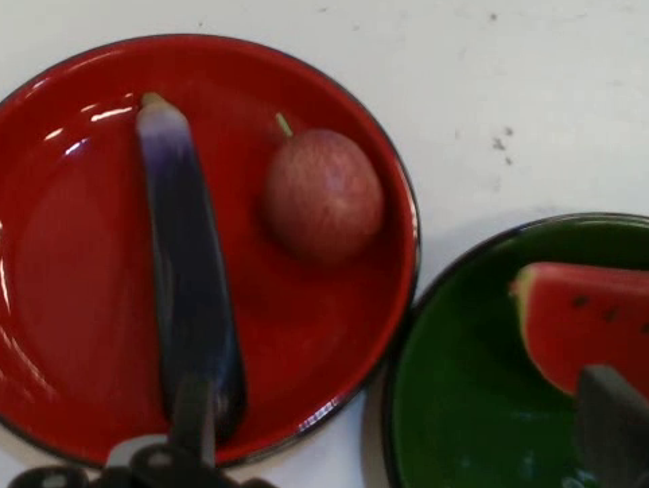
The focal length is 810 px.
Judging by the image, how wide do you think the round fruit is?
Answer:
It's about 5.7 centimeters across.
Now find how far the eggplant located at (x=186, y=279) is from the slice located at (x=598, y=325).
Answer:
I'd say 17.9 centimeters.
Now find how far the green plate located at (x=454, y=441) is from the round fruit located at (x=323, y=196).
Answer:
That's roughly 12.8 centimeters.
